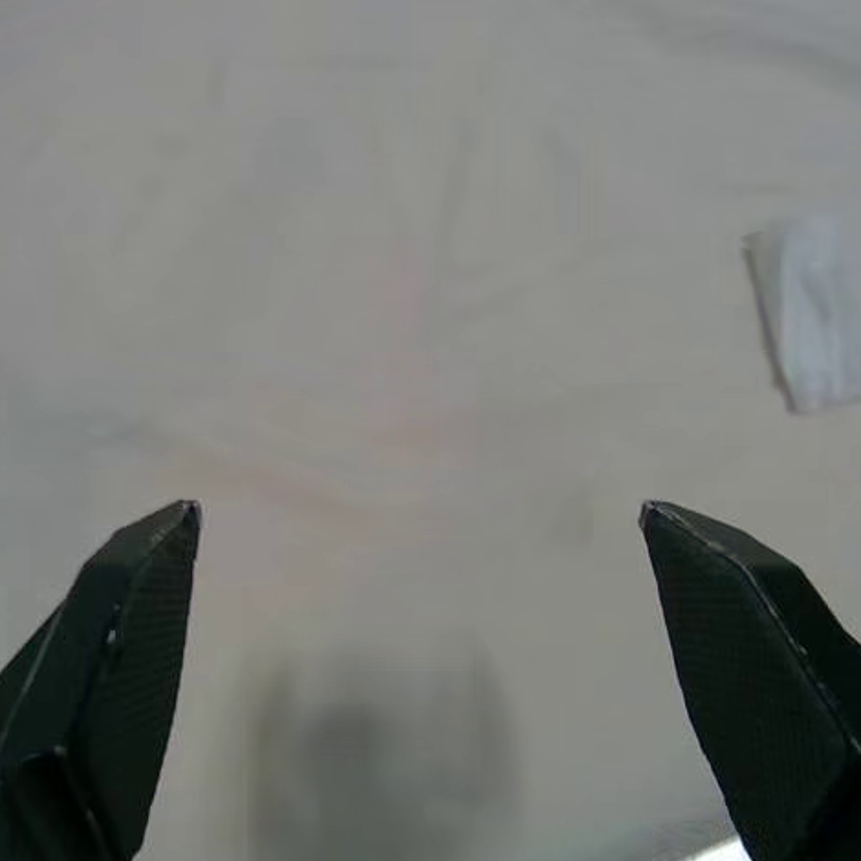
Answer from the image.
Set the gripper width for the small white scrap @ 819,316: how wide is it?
5.0 cm

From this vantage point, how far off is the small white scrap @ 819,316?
34.1 cm

